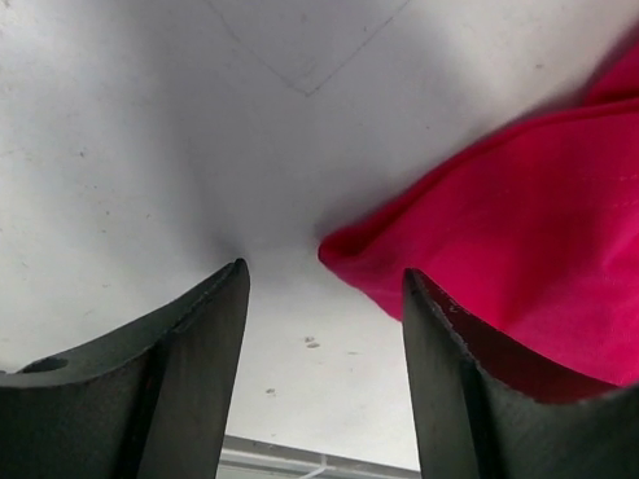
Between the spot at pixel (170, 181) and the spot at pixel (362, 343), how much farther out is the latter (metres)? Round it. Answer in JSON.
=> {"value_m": 0.08}
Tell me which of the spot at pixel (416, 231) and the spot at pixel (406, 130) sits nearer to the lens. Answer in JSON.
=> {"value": "spot at pixel (406, 130)"}
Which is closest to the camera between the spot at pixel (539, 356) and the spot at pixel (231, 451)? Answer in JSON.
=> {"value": "spot at pixel (539, 356)"}
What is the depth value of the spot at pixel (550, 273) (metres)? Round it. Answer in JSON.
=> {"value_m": 0.14}
